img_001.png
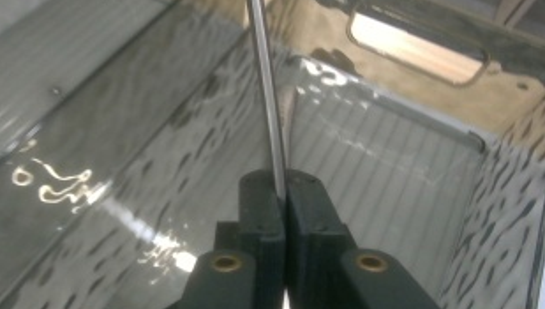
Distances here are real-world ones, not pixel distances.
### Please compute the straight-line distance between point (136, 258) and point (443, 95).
about 21.7 cm

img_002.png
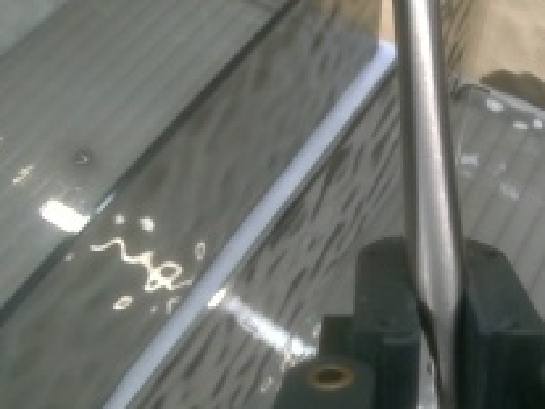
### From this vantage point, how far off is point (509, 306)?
about 7.5 cm

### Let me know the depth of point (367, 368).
about 6.9 cm

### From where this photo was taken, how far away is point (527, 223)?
about 22.2 cm

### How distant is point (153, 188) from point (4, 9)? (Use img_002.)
about 16.5 cm

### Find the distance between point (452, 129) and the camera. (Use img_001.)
about 27.2 cm

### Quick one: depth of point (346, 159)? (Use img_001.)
about 25.0 cm

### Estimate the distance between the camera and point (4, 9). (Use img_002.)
about 28.8 cm

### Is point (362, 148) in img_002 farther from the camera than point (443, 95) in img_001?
no

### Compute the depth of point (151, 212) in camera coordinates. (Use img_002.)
about 17.7 cm

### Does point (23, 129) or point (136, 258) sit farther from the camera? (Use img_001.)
point (23, 129)

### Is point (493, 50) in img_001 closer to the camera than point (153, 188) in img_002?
no

